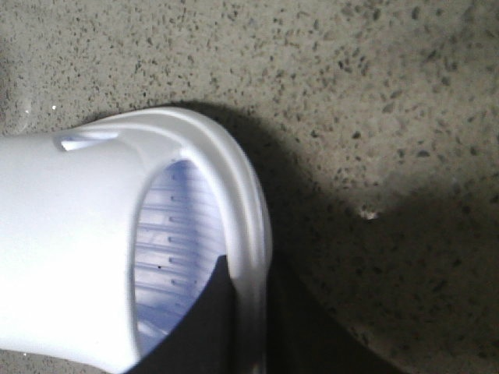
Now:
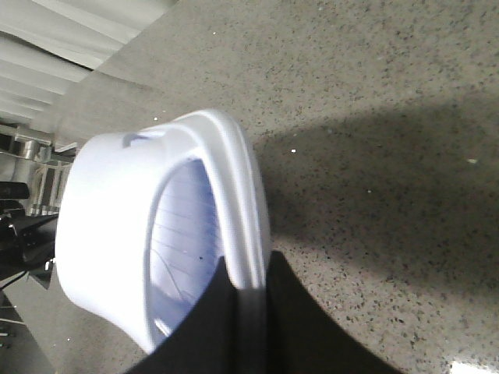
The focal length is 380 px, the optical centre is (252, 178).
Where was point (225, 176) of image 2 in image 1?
moved
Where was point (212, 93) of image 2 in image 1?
out of view
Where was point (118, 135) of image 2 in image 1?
moved
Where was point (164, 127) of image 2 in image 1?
moved
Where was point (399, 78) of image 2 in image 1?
out of view
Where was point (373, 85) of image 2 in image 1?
out of view
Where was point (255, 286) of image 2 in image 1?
moved
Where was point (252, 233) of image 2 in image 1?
moved
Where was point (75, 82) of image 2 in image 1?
out of view
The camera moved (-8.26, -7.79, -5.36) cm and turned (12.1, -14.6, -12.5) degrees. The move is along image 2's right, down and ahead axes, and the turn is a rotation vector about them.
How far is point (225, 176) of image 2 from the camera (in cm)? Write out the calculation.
In image 1: it moved, so can't triangulate
Depth by eye ≈ 10.6 cm
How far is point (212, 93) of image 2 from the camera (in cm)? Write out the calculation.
In image 1: out of view, so can't triangulate
Depth by eye ≈ 46.3 cm
